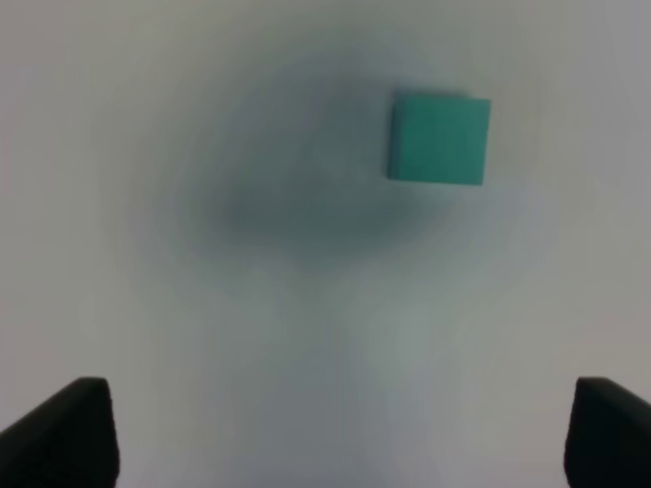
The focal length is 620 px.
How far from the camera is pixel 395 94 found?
30.3 cm

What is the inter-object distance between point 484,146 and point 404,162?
0.123 feet

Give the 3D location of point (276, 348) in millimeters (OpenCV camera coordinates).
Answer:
(-24, 53, 303)

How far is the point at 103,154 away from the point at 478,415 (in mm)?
223

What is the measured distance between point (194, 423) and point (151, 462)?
0.03 m

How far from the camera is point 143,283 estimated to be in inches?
11.77

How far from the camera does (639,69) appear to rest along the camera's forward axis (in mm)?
308

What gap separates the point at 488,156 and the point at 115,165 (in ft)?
0.59

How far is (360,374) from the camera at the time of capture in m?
0.31

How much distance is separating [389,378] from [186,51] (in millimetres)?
186

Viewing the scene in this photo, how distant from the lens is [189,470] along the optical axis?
0.30 meters

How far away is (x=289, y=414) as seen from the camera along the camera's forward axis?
30.5 cm

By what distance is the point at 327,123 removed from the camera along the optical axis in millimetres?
301

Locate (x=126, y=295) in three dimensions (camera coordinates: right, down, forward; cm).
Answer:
(-9.5, 2.6, 29.9)

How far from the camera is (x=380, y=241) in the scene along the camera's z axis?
11.98 inches

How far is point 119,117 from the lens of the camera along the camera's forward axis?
0.30 m

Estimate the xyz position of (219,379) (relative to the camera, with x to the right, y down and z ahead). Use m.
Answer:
(-0.051, 0.068, 0.302)

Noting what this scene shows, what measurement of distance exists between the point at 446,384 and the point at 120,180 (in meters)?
0.19
